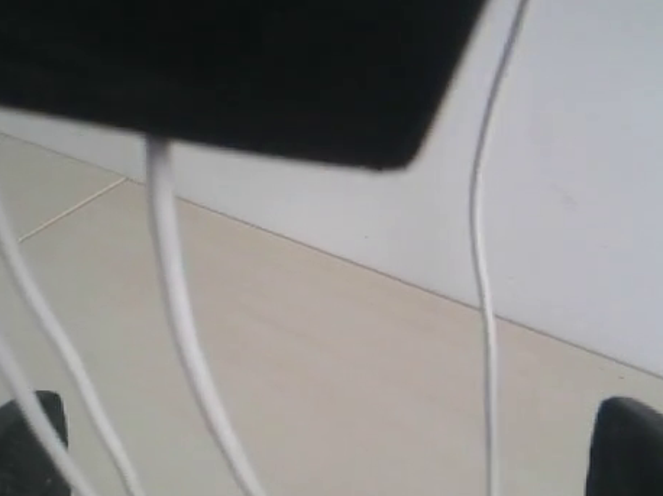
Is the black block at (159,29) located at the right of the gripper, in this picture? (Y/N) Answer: N
